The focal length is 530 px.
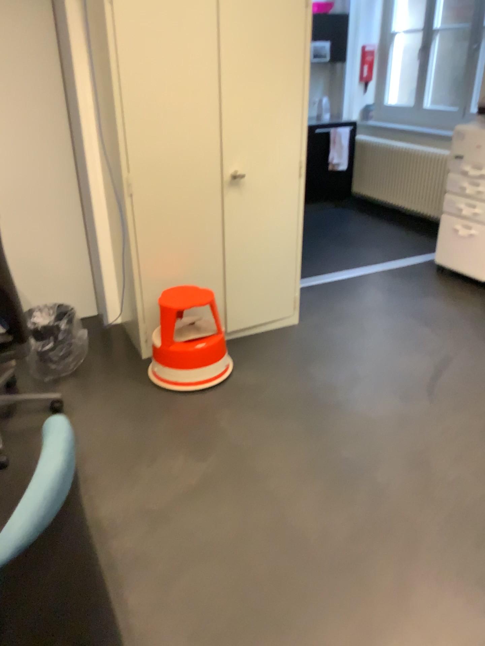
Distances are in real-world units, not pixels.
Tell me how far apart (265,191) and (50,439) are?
2229 millimetres

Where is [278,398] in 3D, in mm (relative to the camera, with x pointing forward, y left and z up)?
(2566, -176, -401)

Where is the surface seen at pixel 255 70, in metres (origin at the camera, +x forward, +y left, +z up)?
(2.56, -0.07, 1.19)

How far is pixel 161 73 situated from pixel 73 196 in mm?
1038

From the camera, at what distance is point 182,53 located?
94.4 inches

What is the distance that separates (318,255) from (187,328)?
6.56 feet

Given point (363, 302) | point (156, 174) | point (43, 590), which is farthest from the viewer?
point (363, 302)

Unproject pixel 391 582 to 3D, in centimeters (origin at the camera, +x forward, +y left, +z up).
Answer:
(164, -46, -83)

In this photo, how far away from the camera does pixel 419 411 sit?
2.45m

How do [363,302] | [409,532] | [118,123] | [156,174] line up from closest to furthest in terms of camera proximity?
[409,532], [118,123], [156,174], [363,302]

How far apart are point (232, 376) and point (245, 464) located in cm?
68

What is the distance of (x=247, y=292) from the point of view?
3.06m

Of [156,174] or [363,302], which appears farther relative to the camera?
[363,302]

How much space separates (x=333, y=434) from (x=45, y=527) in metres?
1.69

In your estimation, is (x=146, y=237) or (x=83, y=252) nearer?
(x=146, y=237)

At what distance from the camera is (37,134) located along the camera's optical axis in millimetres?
2904

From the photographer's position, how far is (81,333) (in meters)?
3.09

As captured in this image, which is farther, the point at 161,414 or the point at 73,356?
the point at 73,356

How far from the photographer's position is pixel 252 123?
2674 millimetres

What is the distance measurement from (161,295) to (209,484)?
3.18ft

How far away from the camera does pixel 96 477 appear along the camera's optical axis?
208 centimetres

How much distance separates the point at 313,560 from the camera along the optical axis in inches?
67.7

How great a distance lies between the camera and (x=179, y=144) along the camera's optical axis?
2562 mm
